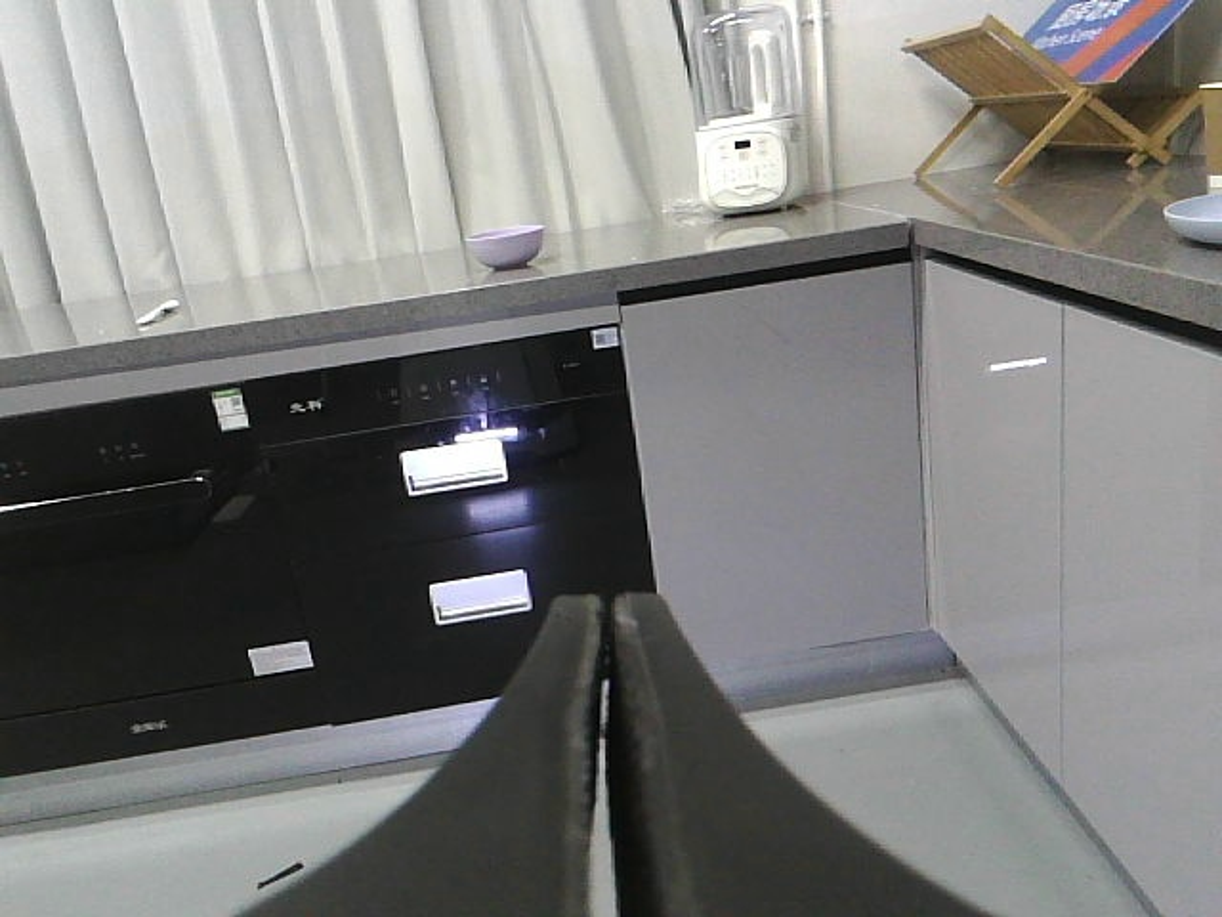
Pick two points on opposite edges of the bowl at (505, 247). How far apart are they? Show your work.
Actual size ≈ 11.3 cm
Endpoints: (472, 252), (542, 242)
Size in pixels = √((542 - 472)² + (252 - 242)²) = 71 px
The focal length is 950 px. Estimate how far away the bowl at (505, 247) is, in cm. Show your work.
Distance from the camera = focal length · actual size / size in pixels = 950 · 11.3 / 71 = 151.2 cm
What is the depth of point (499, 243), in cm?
150.8
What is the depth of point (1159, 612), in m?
0.958
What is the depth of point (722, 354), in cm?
148.0
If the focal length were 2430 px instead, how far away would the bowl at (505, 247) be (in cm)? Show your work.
Distance from the camera = focal length · actual size / size in pixels = 2430 · 11.3 / 71 = 386.7 cm
